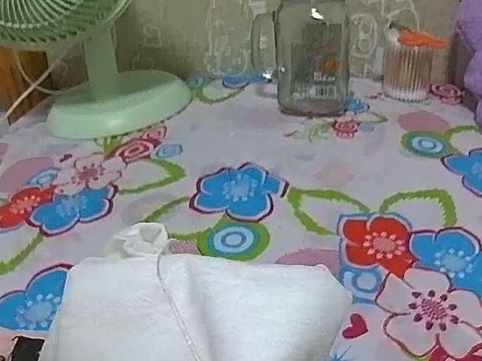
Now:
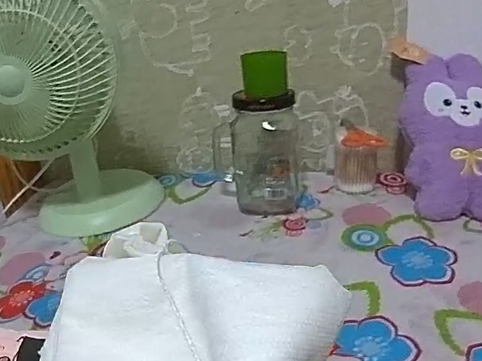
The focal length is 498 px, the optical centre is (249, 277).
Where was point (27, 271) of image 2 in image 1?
[32, 177]
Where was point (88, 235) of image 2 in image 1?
[103, 136]
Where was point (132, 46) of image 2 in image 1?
out of view
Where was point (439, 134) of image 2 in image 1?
out of view
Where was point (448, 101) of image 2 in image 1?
out of view
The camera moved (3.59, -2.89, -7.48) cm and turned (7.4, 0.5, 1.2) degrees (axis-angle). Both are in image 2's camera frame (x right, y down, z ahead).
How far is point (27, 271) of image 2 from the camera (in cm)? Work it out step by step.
Same point in image 1: (32, 177)
Lens distortion: too large to triangulate
Estimated depth ~ 52.0 cm
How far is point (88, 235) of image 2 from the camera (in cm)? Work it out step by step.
Same point in image 1: (103, 136)
Lens distortion: too large to triangulate
Estimated depth ~ 57.8 cm
